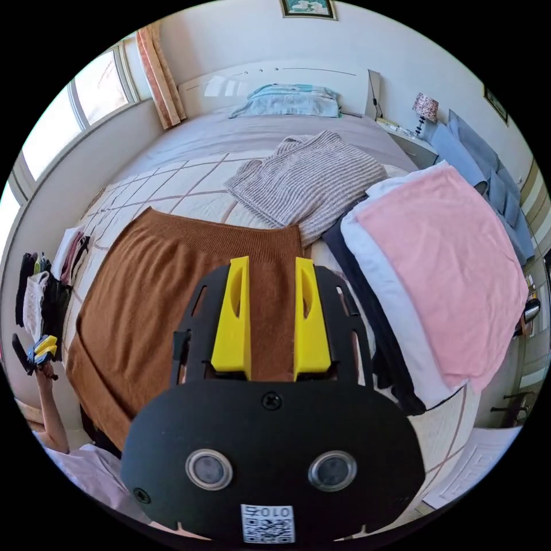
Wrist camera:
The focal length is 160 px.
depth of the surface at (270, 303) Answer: 0.219 m
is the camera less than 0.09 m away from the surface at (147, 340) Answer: No
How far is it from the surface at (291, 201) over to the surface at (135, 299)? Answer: 0.347 m
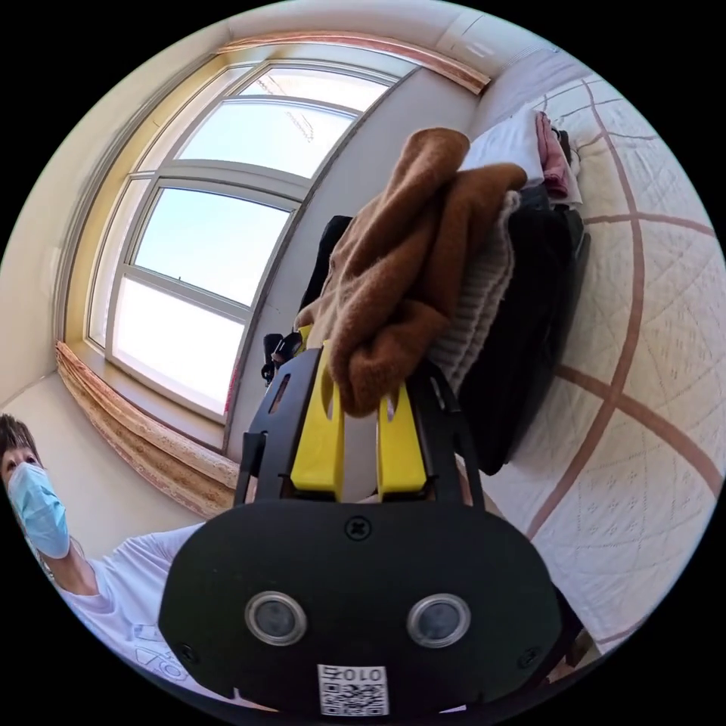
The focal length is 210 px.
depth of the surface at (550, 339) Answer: 0.138 m
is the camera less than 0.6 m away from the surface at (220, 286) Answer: No
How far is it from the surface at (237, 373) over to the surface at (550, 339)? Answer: 1.062 m
